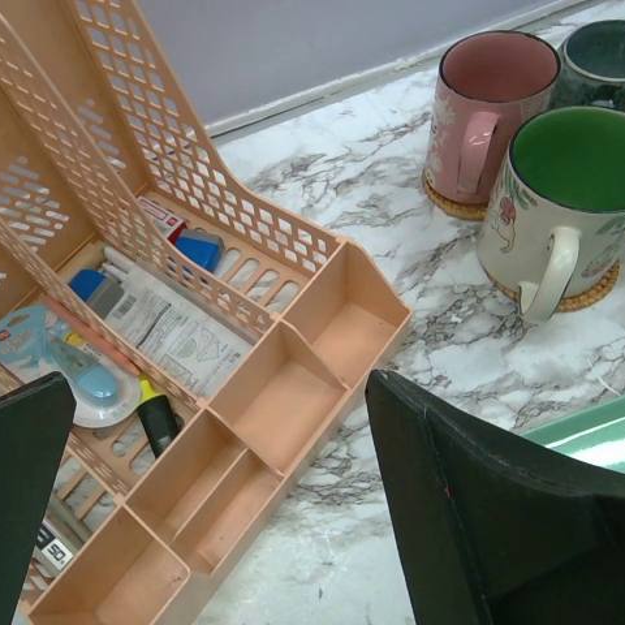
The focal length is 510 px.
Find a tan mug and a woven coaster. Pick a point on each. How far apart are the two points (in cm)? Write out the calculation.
Tan mug: pixel (569, 169), depth ≈ 39.4 cm
Woven coaster: pixel (600, 289), depth ≈ 41.2 cm
Offset across the image ≈ 10.0 cm
Depth offset = 41.2 − 39.4 = 1.8 cm
Total distance = √(offset across the image² + depth offset²) = √(10.0² + 1.8²) = 10.2 cm
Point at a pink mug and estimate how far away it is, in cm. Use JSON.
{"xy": [496, 74], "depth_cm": 41.8}
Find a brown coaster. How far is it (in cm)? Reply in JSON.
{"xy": [465, 211], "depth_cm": 47.3}
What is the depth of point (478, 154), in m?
0.37
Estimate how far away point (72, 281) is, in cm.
49.1
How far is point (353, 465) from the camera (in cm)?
38.9
